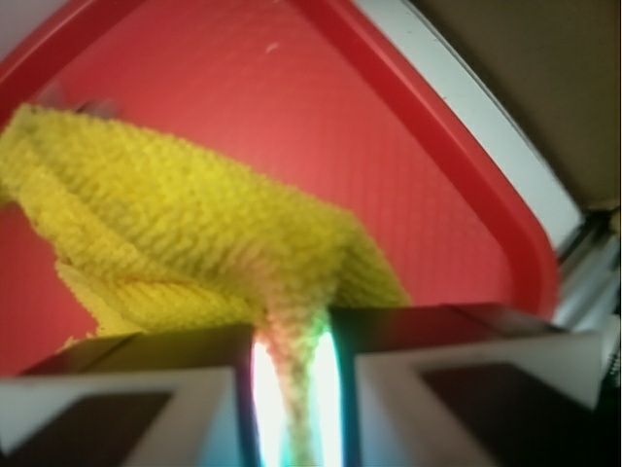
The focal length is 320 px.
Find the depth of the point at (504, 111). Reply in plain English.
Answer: 17.5 cm from the camera.
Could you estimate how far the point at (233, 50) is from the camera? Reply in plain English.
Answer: Somewhere near 15.5 cm.
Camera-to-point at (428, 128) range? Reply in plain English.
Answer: It's about 15.8 cm away.
